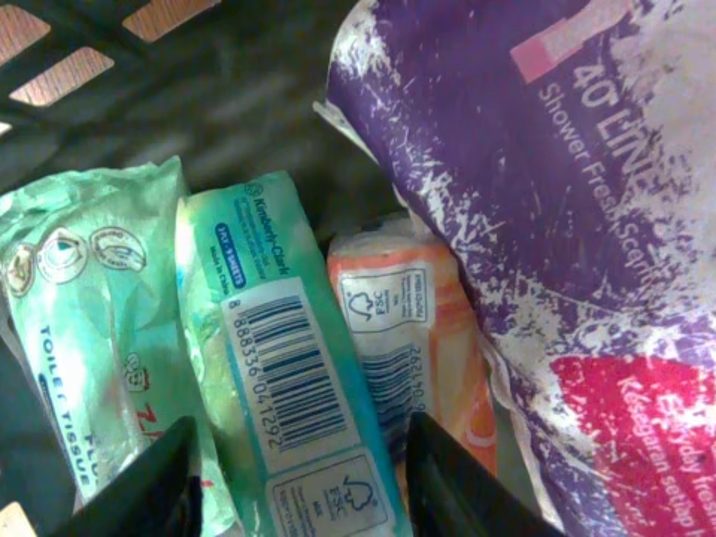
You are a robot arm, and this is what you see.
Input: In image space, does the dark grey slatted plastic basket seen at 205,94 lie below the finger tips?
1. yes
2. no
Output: 2.
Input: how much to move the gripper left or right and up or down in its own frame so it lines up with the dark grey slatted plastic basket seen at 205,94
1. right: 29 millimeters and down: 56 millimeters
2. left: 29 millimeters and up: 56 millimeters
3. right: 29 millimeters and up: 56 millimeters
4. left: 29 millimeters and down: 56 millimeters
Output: 2.
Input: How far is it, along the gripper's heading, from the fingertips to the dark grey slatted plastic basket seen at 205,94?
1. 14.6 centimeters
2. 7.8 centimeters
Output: 2.
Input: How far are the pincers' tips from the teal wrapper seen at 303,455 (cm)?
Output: 1.0 centimeters
